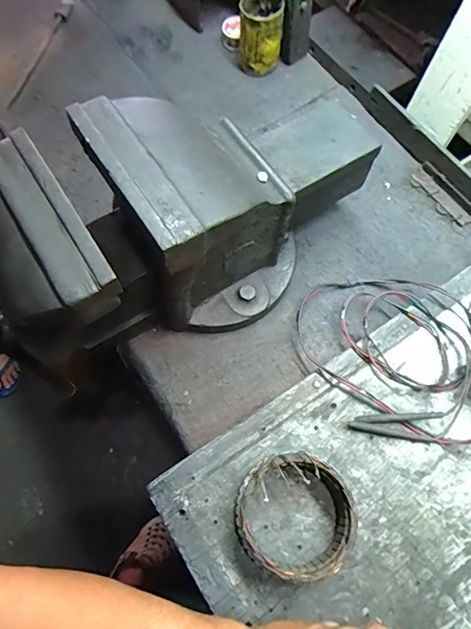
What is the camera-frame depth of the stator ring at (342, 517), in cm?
50.0
